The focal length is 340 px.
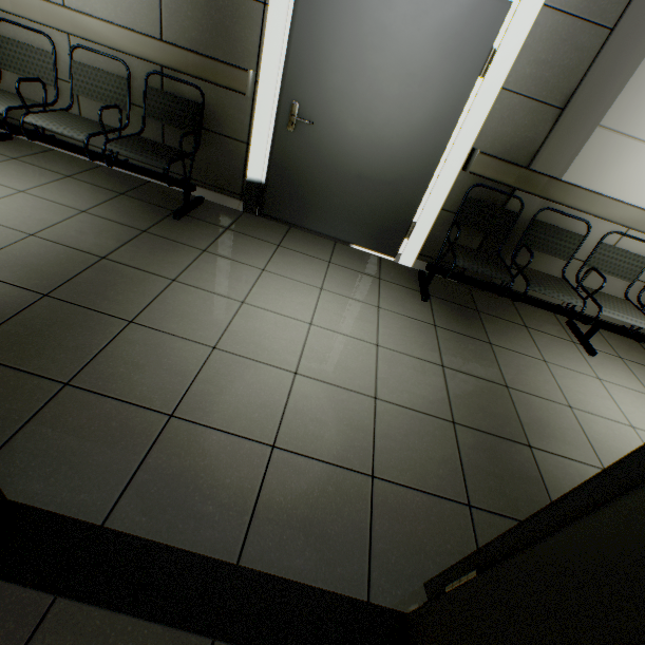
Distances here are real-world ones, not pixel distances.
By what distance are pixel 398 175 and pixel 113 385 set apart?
2.81 metres

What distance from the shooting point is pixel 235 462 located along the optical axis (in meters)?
1.49

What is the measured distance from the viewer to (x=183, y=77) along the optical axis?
2.95m

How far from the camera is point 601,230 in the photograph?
3155mm

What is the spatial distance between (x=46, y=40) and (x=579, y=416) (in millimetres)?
5261

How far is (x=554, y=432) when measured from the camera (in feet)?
7.29

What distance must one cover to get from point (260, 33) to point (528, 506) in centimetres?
371

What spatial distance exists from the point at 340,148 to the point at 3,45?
120 inches

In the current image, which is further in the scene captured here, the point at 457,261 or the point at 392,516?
the point at 457,261

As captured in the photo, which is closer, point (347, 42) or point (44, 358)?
point (44, 358)

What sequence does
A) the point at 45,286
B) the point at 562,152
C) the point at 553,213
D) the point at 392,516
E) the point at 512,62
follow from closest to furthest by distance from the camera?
the point at 392,516
the point at 45,286
the point at 512,62
the point at 562,152
the point at 553,213

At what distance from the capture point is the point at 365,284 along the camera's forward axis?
3062 mm

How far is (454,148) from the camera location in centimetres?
293

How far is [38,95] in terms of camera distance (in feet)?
10.5

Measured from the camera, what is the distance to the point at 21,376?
153cm

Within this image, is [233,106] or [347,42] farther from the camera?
[233,106]

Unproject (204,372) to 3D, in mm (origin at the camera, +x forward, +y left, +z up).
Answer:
(1824, 641, -273)

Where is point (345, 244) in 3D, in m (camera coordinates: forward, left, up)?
(3.60, -0.25, 0.82)

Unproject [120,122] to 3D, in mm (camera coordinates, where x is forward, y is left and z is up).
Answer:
(2930, 1733, 1709)

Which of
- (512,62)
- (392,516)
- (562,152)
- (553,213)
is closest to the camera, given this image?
(392,516)

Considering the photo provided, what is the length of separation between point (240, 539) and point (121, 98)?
144 inches

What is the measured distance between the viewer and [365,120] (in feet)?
9.59

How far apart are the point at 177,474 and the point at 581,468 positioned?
2.28 m
